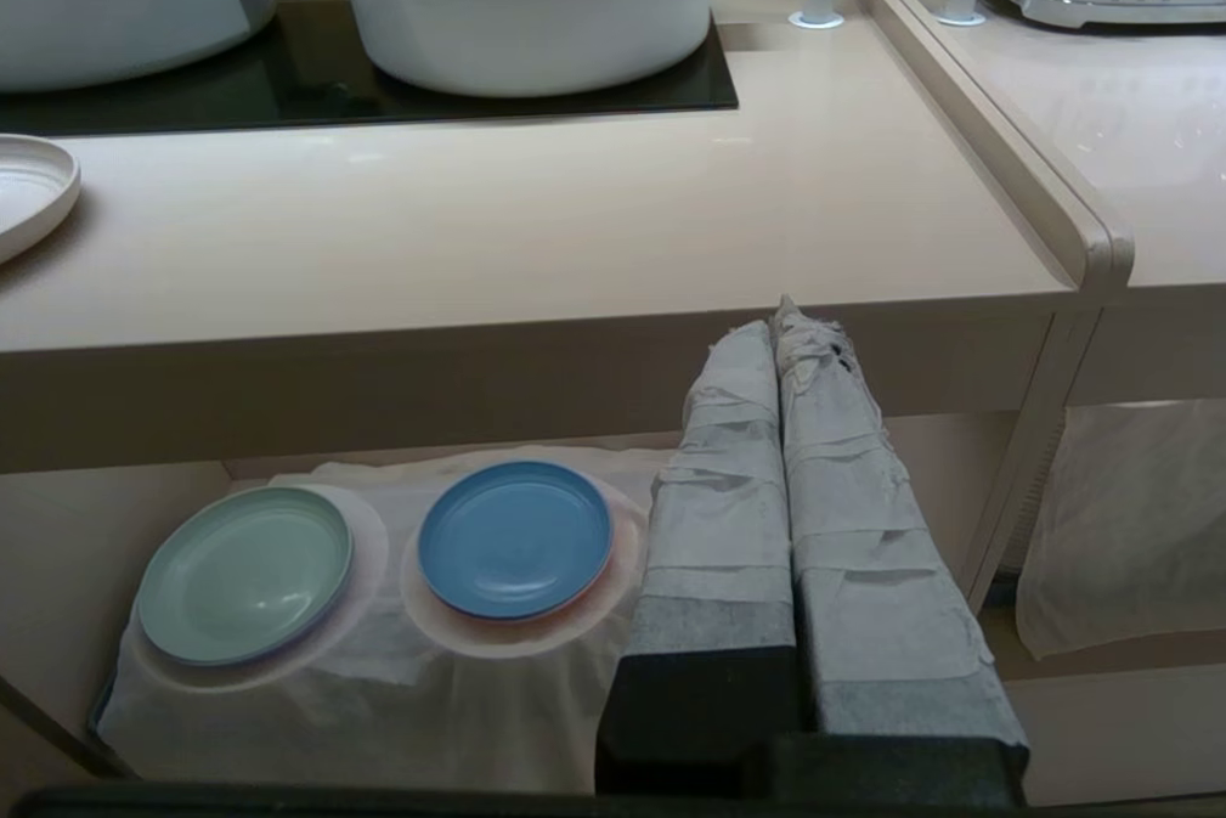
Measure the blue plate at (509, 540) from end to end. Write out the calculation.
Real size ≈ 19.3 cm
Endpoints: (418, 540), (610, 540)
Size in pixels = 610 - 418 = 192 px
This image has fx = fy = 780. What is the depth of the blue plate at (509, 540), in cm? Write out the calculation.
Depth = focal length · real size / size in pixels = 780 · 19.3 / 192 = 78.4 cm
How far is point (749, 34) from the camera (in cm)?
75.8
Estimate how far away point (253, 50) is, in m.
0.726
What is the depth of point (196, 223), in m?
0.498
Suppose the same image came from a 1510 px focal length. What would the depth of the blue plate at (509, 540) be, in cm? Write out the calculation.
Depth = focal length · real size / size in pixels = 1510 · 19.3 / 192 = 151.8 cm
